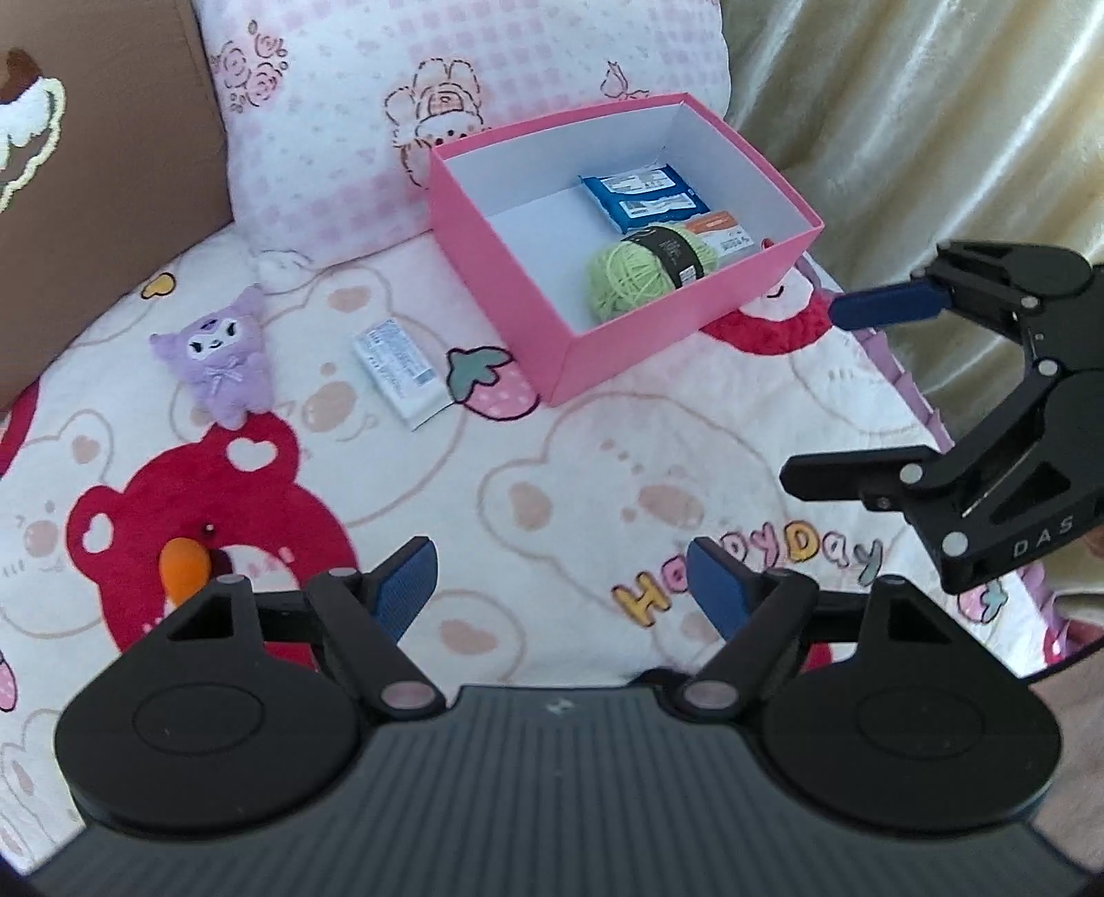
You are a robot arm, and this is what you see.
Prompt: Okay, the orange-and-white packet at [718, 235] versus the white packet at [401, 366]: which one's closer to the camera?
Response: The closer one is the white packet.

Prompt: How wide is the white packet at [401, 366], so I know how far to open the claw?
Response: 4.4 centimeters, roughly.

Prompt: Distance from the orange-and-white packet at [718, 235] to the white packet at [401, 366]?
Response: Just about 32.4 centimeters.

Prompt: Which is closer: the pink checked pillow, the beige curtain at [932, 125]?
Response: Going with the pink checked pillow.

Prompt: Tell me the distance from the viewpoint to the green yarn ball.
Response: The camera is 38.2 centimeters from the green yarn ball.

